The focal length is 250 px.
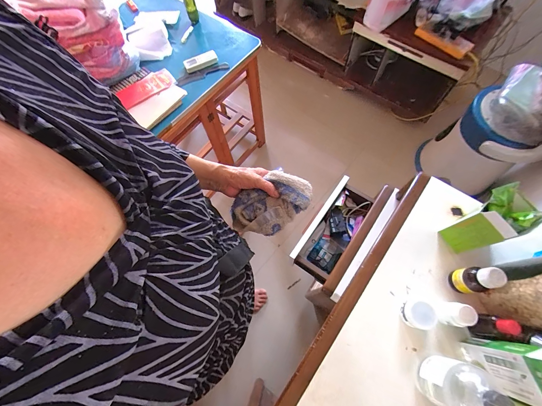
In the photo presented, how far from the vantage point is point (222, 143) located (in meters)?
1.159

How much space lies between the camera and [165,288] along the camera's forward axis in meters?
0.213

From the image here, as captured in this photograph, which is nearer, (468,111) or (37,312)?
(37,312)

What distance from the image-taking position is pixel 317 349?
49.3 centimetres

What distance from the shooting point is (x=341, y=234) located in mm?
806

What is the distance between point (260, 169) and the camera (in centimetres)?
53.2

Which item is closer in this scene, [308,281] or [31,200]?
[31,200]

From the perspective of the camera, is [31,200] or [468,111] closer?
[31,200]

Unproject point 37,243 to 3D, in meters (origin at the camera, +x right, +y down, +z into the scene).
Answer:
(-0.135, 0.023, 0.144)

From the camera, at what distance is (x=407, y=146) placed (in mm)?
1728

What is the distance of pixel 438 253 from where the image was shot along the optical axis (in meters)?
0.551

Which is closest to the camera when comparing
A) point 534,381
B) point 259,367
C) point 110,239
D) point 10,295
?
point 10,295

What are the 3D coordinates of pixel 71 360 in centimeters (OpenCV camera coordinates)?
(-11.7, 9.2, 14.5)

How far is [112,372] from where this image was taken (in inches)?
6.26

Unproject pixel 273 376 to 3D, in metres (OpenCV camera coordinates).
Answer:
(0.009, 0.754, 1.081)

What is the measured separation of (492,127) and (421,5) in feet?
2.539

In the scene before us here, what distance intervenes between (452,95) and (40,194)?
6.563ft

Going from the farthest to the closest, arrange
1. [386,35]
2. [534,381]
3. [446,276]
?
[386,35], [446,276], [534,381]

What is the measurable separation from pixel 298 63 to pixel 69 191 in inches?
76.42

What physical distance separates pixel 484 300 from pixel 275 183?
47.4cm

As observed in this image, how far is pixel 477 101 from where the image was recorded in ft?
3.627

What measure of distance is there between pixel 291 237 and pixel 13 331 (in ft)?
4.073

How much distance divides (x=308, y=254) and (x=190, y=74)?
0.767m
